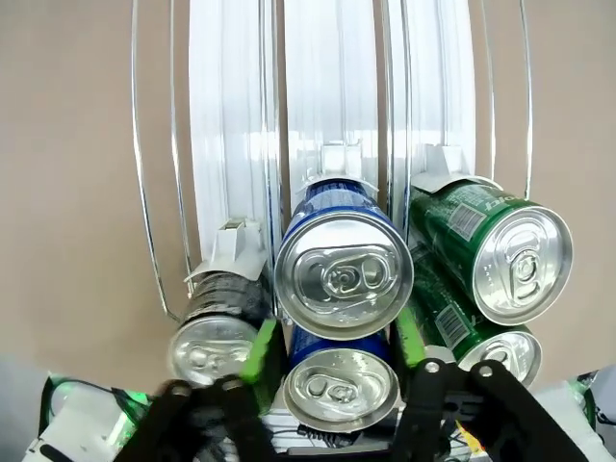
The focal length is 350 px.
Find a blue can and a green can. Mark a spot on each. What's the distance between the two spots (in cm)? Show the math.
Blue can: at (343, 271), depth ≈ 12.3 cm
Green can: at (503, 244), depth ≈ 11.7 cm
Gap in the image plane ≈ 6.2 cm
Depth gap = 12.3 - 11.7 = 0.6 cm
Total distance = √(gap in the image plane² + depth gap²) = √(6.2² + 0.6²) = 6.2 cm
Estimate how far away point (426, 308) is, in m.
0.192
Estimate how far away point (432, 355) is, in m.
0.113
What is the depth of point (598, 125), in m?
0.226
